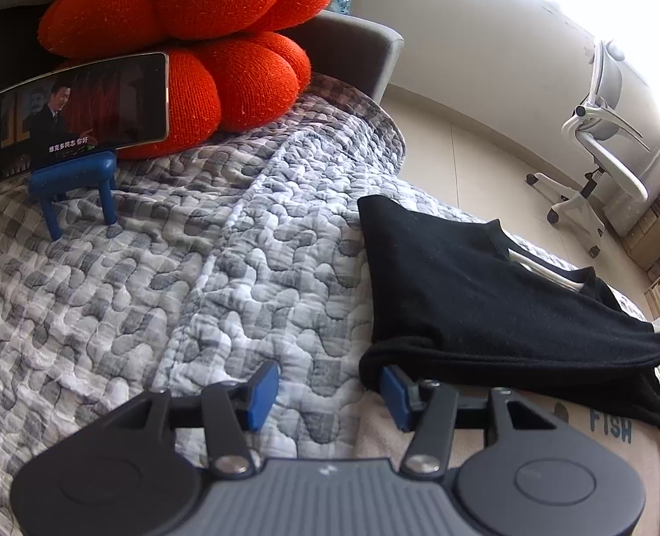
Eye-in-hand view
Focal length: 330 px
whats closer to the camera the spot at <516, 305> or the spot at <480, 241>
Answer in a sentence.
The spot at <516, 305> is nearer the lens.
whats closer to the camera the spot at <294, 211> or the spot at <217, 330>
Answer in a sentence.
The spot at <217, 330> is nearer the lens.
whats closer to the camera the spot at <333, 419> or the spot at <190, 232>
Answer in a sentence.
The spot at <333, 419> is nearer the lens.
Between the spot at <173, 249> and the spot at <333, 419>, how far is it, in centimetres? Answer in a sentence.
They're about 15.8 cm apart.
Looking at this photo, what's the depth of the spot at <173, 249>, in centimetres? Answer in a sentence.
It's about 21.4 cm away.
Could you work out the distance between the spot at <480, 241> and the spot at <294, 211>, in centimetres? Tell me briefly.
About 16.2 cm apart.
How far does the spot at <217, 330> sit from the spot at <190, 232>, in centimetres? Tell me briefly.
8.9 cm
